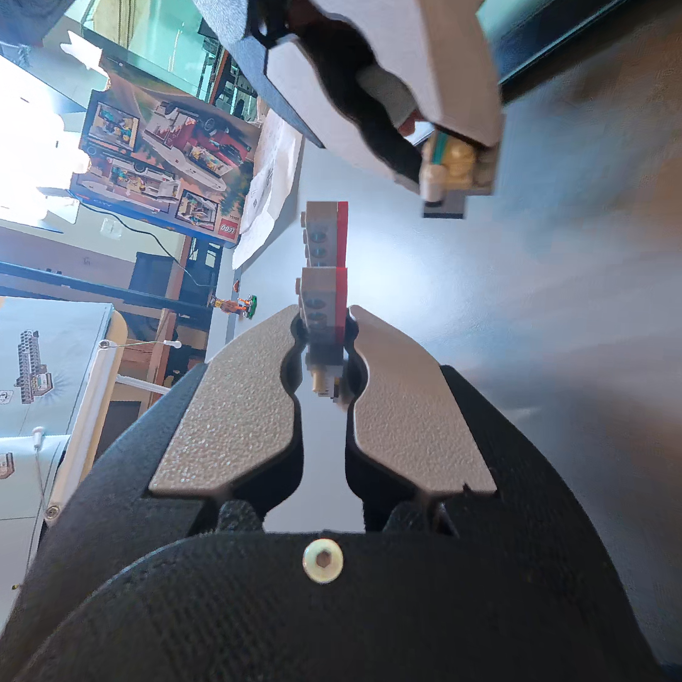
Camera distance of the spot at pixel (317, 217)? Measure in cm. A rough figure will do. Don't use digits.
ten centimetres

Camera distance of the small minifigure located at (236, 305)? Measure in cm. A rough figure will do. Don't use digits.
forty-seven centimetres

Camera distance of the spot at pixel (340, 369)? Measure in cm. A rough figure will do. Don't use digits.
thirteen centimetres

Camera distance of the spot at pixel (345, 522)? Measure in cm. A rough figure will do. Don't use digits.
twenty centimetres

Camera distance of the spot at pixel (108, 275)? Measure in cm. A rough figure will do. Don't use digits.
four hundred forty-two centimetres

